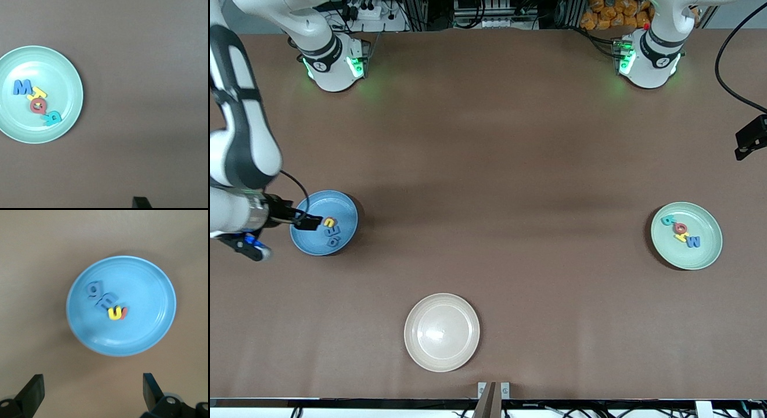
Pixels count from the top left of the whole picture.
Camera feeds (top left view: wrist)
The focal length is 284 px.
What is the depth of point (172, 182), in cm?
61.6
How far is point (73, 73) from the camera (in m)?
0.57
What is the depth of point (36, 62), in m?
0.58
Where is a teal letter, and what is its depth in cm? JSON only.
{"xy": [53, 117], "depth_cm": 59.2}
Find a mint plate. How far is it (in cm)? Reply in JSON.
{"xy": [6, 123], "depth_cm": 59.2}
